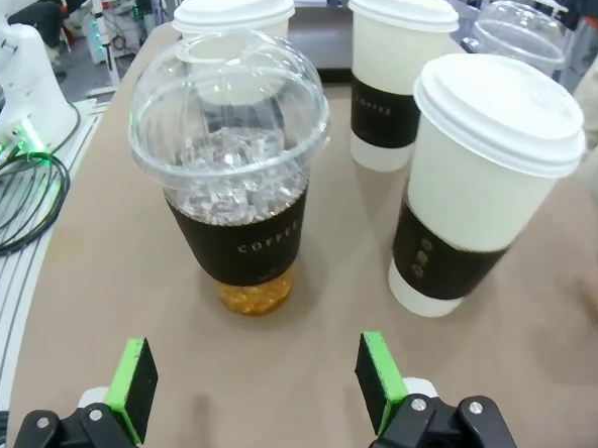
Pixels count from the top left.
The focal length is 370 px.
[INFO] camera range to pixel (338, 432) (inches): 7.8
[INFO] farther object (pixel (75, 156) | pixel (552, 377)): pixel (75, 156)
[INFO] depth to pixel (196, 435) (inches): 7.6
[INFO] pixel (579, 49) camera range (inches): 70.1
